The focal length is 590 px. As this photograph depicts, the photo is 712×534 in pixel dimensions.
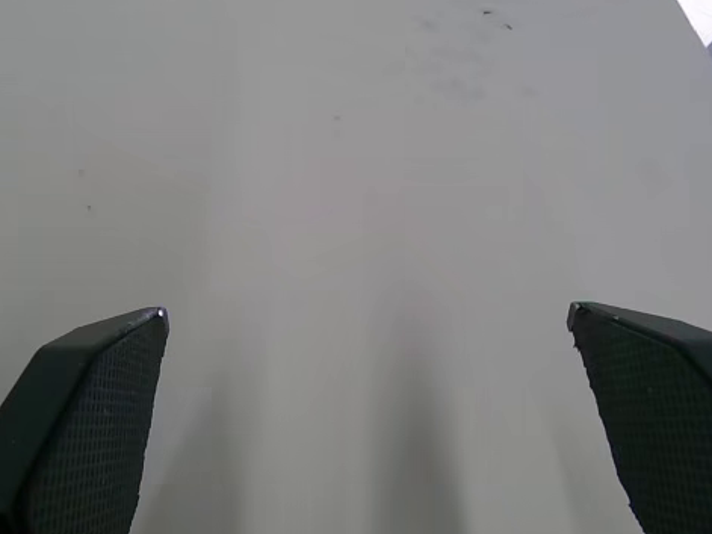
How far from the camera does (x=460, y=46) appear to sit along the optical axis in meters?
0.257

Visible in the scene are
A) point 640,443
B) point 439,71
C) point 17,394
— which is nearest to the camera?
point 17,394

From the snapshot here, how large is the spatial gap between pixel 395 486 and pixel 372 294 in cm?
4.9

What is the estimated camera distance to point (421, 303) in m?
0.162

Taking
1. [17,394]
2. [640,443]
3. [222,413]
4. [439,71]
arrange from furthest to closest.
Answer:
[439,71], [222,413], [640,443], [17,394]

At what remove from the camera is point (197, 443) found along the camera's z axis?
0.119 m

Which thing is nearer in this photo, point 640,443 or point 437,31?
point 640,443

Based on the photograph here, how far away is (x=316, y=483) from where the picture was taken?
124 millimetres

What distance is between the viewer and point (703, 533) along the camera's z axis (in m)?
0.072

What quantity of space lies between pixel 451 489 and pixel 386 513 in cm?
1.7

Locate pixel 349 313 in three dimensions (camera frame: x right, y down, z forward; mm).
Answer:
(-2, 12, 152)

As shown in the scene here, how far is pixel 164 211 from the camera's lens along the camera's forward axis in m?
0.151

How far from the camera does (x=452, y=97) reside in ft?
0.759

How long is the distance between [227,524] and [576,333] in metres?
0.073

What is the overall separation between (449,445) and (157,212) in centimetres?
9.1

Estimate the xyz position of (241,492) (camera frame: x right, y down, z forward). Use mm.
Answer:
(-23, 45, 117)

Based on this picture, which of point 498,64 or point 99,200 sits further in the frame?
point 498,64

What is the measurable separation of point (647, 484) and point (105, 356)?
0.074m

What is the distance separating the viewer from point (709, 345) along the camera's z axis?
0.077m

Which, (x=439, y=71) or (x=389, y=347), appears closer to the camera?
(x=389, y=347)

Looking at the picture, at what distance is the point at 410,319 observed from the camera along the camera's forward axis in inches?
6.21

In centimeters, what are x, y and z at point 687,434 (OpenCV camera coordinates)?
(4.0, 2.0, 7.5)

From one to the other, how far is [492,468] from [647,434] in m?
0.061
